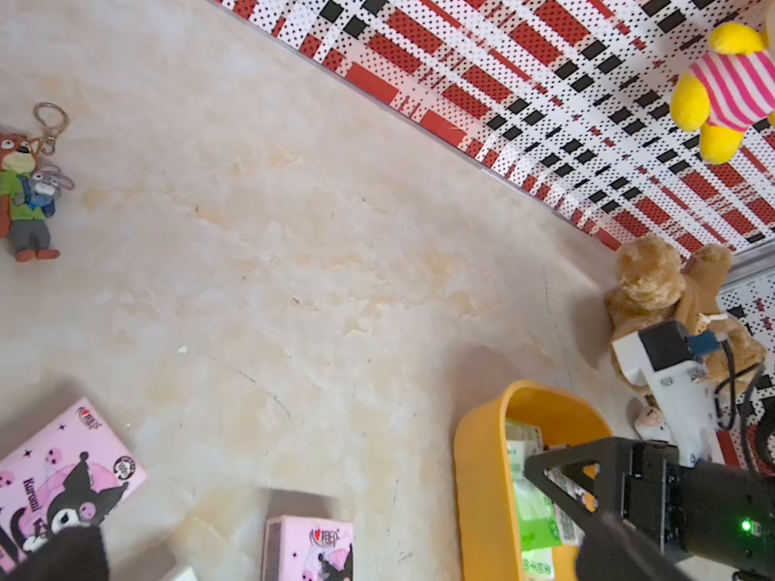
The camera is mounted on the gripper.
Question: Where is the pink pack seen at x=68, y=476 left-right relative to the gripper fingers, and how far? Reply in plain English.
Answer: It comes to 132 millimeters to the left.

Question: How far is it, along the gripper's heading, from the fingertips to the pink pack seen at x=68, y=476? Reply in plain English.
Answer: 117 millimeters in the pointing direction.

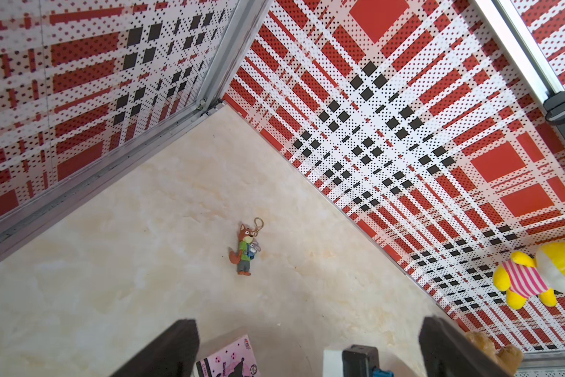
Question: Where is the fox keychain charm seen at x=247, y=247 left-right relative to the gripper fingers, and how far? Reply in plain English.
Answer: It comes to 103 millimeters to the left.

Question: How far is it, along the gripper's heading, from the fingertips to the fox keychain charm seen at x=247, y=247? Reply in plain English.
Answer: 272 millimeters in the pointing direction.

